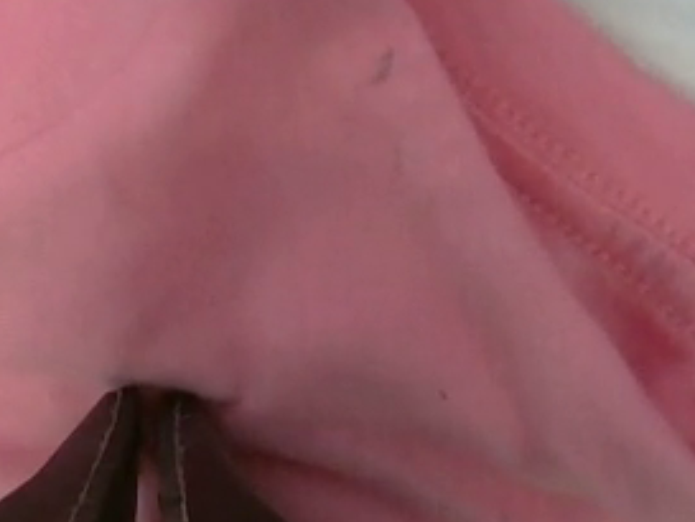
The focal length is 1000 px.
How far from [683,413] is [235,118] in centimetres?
7.0

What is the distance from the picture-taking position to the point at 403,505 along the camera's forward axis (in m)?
0.143

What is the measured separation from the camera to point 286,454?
5.59 inches

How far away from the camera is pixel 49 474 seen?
0.101 m

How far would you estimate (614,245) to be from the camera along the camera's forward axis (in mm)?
132

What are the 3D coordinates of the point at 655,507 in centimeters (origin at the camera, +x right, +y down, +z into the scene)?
(4.0, 3.3, 13.8)

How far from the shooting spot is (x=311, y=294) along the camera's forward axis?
0.135 metres

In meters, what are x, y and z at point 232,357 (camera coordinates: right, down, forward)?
(-0.016, 0.014, 0.138)

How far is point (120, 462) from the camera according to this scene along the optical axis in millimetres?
110

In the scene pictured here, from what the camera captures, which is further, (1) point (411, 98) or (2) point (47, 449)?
(2) point (47, 449)

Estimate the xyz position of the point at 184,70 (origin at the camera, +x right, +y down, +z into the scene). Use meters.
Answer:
(-0.021, -0.025, 0.129)

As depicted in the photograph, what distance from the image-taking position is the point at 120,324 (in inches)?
5.51

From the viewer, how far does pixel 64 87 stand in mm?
133

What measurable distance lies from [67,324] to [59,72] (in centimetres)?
3.6

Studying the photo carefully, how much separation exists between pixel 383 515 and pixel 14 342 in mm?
60

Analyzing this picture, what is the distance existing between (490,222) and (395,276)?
1.4 cm

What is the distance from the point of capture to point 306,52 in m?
0.129

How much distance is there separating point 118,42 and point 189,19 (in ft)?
0.035

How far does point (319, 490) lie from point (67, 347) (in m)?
0.042
